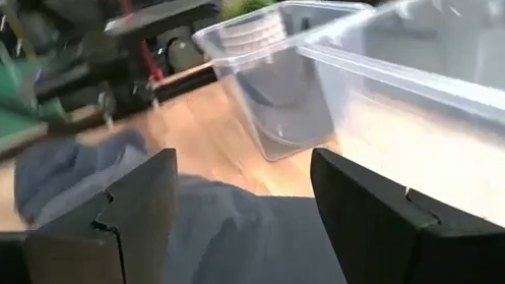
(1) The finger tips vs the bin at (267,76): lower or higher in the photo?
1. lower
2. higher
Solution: 1.
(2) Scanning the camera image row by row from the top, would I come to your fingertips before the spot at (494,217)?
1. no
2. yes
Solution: 2.
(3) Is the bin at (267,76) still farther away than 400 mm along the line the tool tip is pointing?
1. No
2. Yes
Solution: 1.
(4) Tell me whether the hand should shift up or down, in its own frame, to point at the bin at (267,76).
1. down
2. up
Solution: 1.
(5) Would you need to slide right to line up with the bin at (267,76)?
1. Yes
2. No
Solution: 1.
